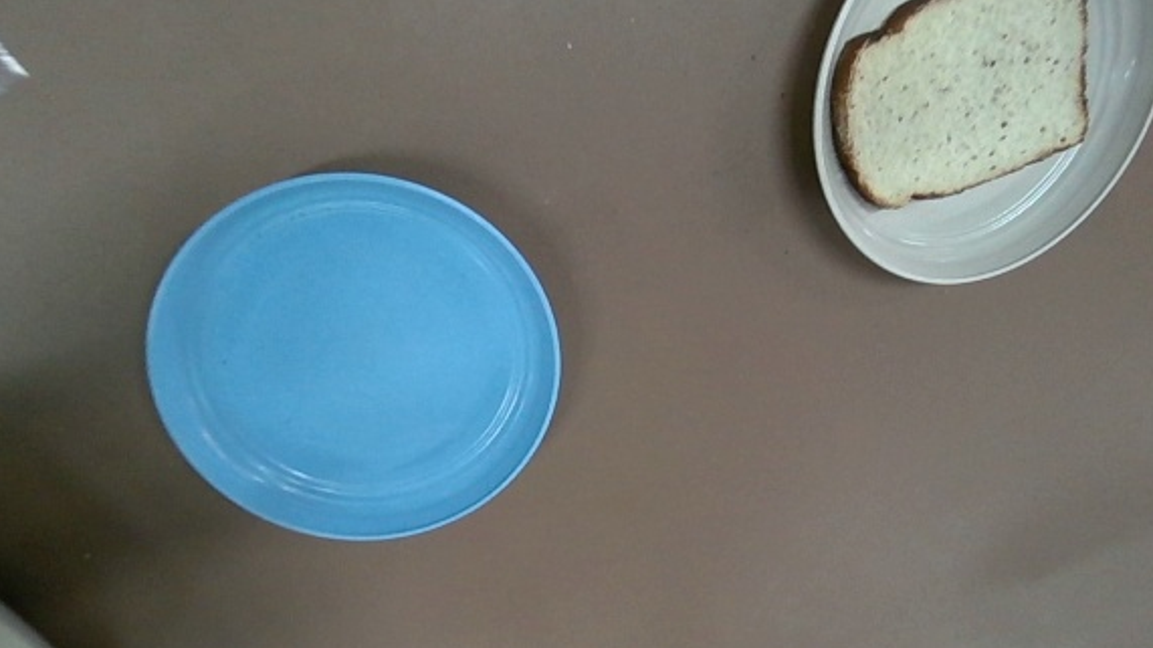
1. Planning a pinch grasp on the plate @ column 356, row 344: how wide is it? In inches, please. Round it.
Somewhere near 8 in.
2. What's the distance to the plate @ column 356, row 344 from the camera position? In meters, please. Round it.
Roughly 0.40 m.
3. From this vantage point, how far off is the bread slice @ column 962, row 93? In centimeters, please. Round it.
I'd say 40 cm.
